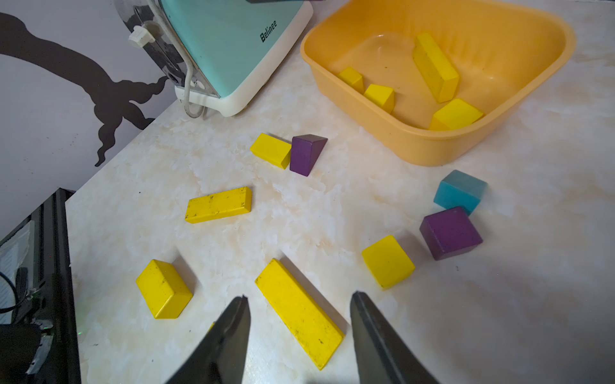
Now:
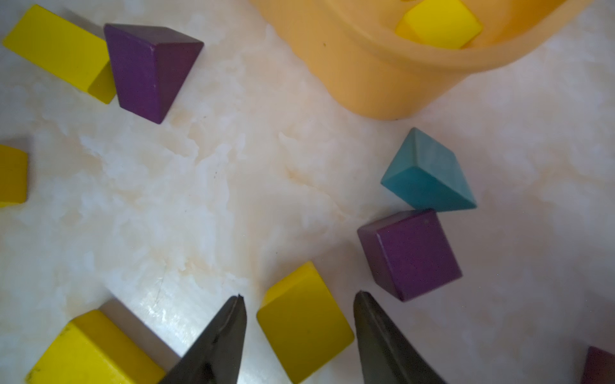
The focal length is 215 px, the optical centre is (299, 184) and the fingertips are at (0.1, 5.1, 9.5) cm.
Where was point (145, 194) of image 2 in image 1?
[300, 208]
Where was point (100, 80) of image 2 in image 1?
[284, 159]
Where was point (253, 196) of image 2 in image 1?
[355, 209]
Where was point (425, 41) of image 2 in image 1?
[448, 125]
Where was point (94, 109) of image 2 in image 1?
[278, 172]
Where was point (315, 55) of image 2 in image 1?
[387, 138]
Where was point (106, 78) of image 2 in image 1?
[286, 158]
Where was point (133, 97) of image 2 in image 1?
[297, 165]
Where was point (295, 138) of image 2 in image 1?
[377, 179]
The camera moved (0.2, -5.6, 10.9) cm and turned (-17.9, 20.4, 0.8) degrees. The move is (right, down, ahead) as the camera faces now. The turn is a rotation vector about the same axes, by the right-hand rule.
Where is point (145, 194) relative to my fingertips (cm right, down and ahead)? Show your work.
In image 1: (300, 208)
Lens distortion: small
Corrected for the turn = (300, 208) rotated by (17.9, -20.4, -0.8) degrees = (219, 139)
Shift in x = 219 − 145 = 74 px
Pixels from centre = 219 − 299 = -80 px
Depth = (focal length × move right − pixels from centre × move ahead) ÷ shift = (215 × 0.2 − (-80) × 10.9) ÷ 74 = (43 − (-872)) ÷ 74 = 915 ÷ 74 = 12.4 cm
Right of the camera = (x − centre x) × depth ÷ focal length = (145 − 299) × 12.4 ÷ 215 = -8.9 cm
Down from the camera = (y − centre y) × depth ÷ focal length = (194 − 184) × 12.4 ÷ 215 = 0.6 cm
From the fingertips = (right, down, depth) − fingertips = (-8.9, 0.6, 12.4) − (0.1, 5.1, 9.5) = (-9.0, -4.5, 2.9) cm
Between the fingers? no
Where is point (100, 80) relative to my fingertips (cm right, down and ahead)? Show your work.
In image 1: (284, 159)
Lens distortion: small
Corrected for the turn = (284, 159) rotated by (17.9, -20.4, -0.8) degrees = (194, 79)
Shift in x = 194 − 100 = 94 px
Pixels from centre = 194 − 299 = -105 px
Depth = (focal length × move right − pixels from centre × move ahead) ÷ shift = (215 × 0.2 − (-105) × 10.9) ÷ 94 = (43 − (-1144.5)) ÷ 94 = 1187.5 ÷ 94 = 12.6 cm
Right of the camera ≈ -11.7 cm
Down from the camera ≈ -5.7 cm
From the fingertips = (right, down, depth) − fingertips = (-11.7, -5.7, 12.6) − (0.1, 5.1, 9.5) = (-11.8, -10.8, 3.1) cm
Between the fingers? no
